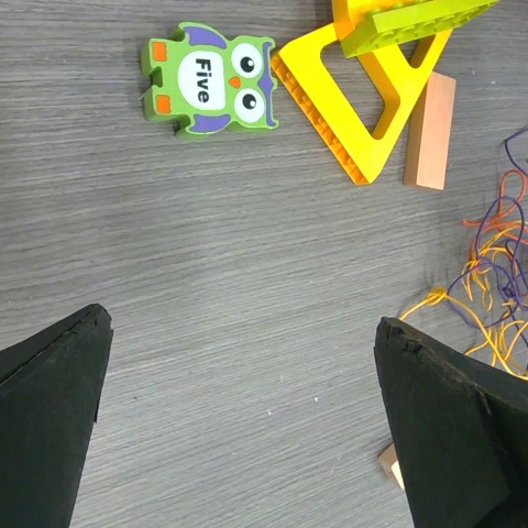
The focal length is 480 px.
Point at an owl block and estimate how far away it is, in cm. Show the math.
Pixel: (208, 70)
Edges: (152, 81), (272, 76)
Size in the image = sqrt((272 - 152)^2 + (81 - 76)^2) = 120 px
True size ≈ 6.4 cm
Depth = focal length * true size / size in the image = 480 * 6.4 / 120 = 25.6 cm
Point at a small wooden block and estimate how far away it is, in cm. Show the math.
Pixel: (431, 116)
Edges: (422, 186), (436, 73)
Size in the image = sqrt((436 - 422)^2 + (186 - 73)^2) = 114 px
True size ≈ 7.5 cm
Depth = focal length * true size / size in the image = 480 * 7.5 / 114 = 31.6 cm
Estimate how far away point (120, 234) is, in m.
0.248
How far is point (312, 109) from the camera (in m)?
0.284
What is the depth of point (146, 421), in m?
0.264
